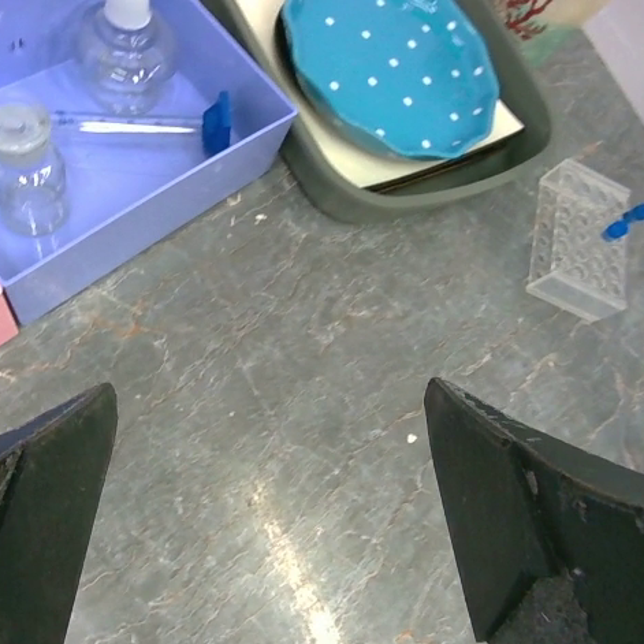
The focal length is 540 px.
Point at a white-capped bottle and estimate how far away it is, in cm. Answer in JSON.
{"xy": [125, 49], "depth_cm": 36.1}
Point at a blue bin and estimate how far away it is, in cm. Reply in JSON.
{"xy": [146, 218], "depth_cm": 33.7}
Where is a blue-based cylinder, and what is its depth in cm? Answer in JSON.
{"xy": [153, 126], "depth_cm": 39.9}
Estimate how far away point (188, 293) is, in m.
0.38
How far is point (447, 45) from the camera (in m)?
0.47
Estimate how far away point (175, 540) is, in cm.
32.8
